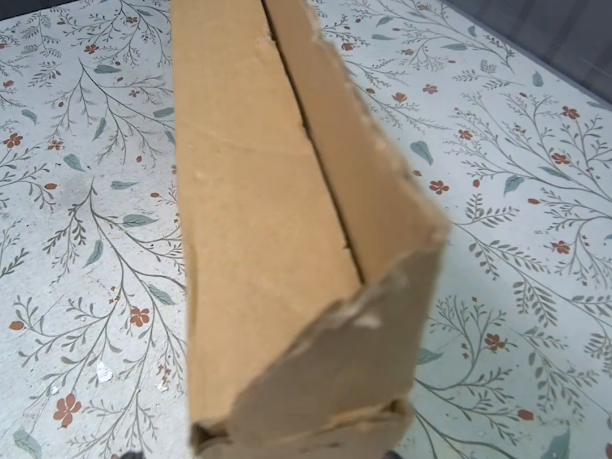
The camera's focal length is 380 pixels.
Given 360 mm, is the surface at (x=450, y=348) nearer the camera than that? Yes
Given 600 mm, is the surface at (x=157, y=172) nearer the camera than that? Yes
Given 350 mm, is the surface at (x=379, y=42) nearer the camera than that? No
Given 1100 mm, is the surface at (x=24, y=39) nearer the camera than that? Yes
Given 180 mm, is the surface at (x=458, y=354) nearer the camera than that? No
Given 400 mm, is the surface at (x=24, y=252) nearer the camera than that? Yes
